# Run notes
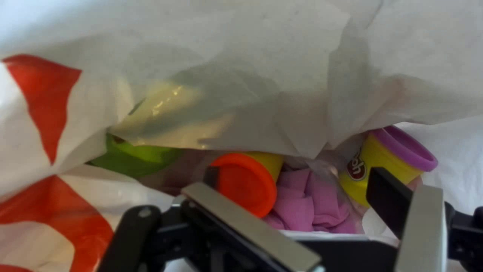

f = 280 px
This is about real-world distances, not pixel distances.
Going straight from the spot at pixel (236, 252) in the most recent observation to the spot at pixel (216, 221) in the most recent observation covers 1.2cm.
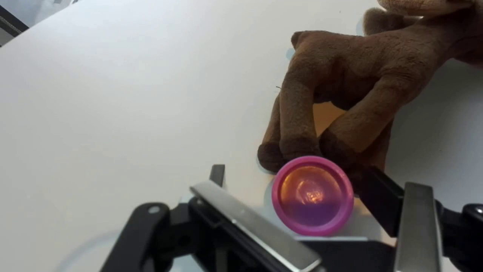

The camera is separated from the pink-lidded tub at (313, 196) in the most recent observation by 17.0cm.
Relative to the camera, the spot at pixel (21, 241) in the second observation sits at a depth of 25.0cm.
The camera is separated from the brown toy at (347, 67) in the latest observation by 20.2cm.
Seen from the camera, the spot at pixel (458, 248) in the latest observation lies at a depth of 8.2cm.
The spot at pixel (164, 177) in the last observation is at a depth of 24.8cm.
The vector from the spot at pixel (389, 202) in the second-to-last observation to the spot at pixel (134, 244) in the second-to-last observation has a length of 12.1cm.
